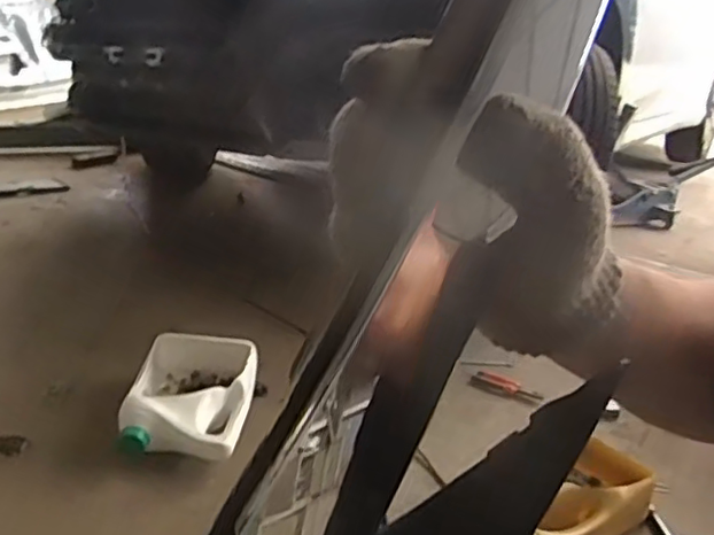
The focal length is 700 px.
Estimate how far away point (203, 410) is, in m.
1.246
